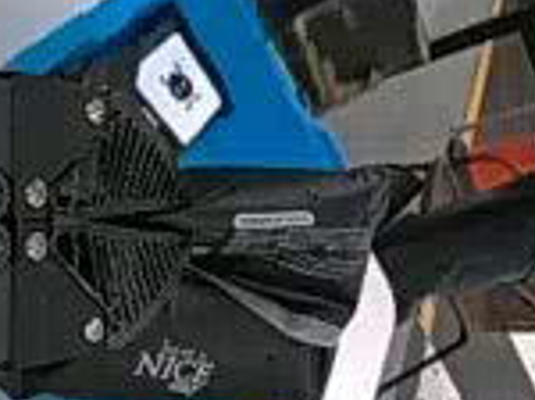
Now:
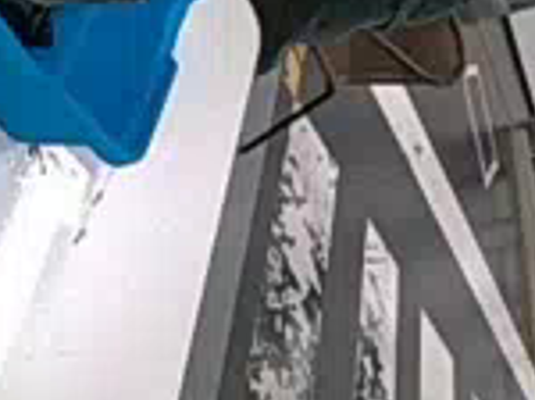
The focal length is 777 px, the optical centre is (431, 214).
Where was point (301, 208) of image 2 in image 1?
out of view
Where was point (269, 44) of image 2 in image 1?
[406, 295]
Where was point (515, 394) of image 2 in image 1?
out of view
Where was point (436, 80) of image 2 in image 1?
out of view
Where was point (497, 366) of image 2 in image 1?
out of view
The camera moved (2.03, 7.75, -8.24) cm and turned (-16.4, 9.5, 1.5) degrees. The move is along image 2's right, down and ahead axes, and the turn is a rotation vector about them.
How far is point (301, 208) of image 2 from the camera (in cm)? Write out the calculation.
Match in image 1: out of view, so can't triangulate
Depth by eye ≈ 284.3 cm
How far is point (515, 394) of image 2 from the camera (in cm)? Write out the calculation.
Match in image 1: out of view, so can't triangulate
Depth by eye ≈ 594.5 cm
